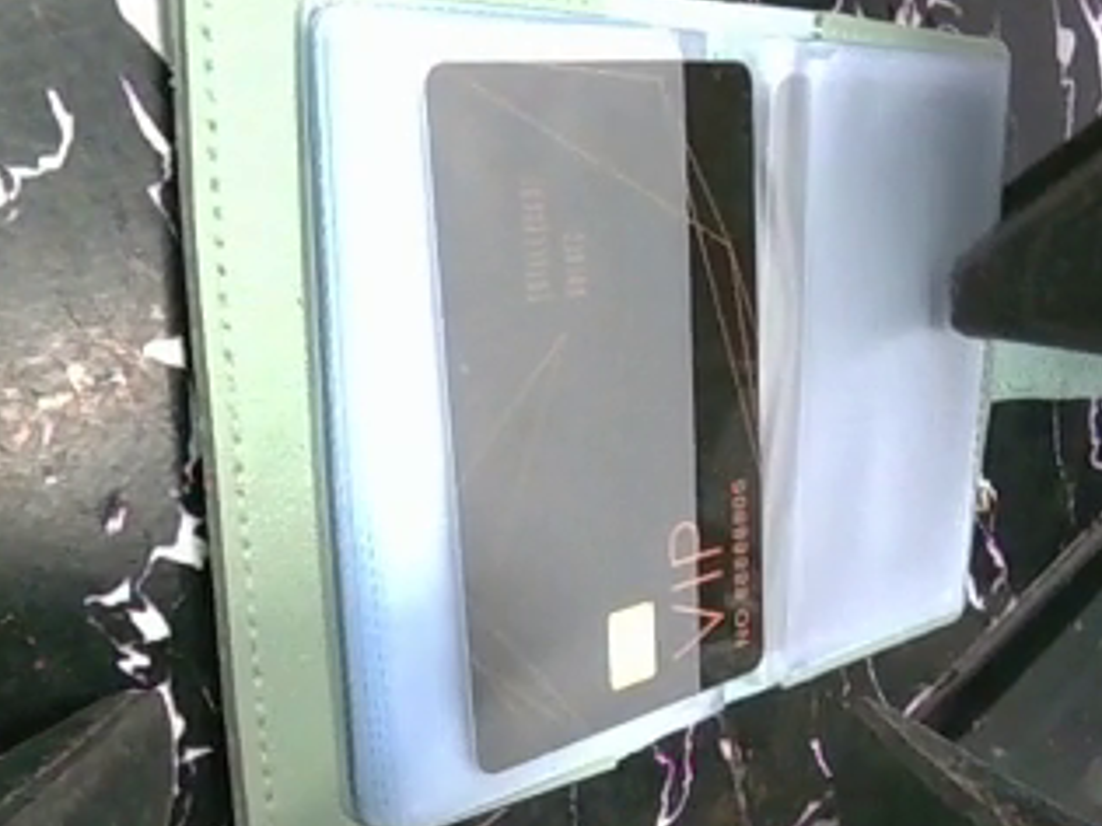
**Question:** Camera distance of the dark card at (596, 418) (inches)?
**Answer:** About 6.9 in.

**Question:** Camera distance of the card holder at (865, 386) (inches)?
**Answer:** About 8.5 in.

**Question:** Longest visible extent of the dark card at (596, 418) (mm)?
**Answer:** About 84 mm.

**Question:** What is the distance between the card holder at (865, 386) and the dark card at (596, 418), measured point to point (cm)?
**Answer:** About 6.2 cm.

